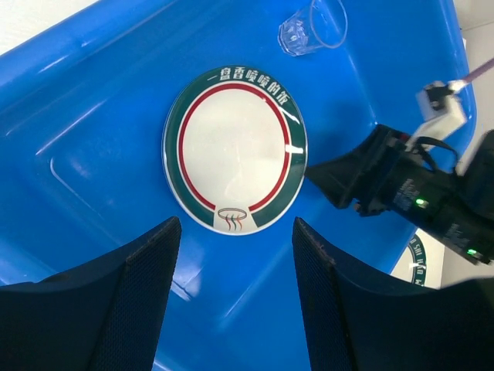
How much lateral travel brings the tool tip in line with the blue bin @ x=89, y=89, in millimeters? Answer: left 141
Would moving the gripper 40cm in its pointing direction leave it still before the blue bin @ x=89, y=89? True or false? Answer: false
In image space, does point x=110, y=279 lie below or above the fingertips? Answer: below
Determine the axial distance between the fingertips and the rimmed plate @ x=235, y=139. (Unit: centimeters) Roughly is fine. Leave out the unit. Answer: 20
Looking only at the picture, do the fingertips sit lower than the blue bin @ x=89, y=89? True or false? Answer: true
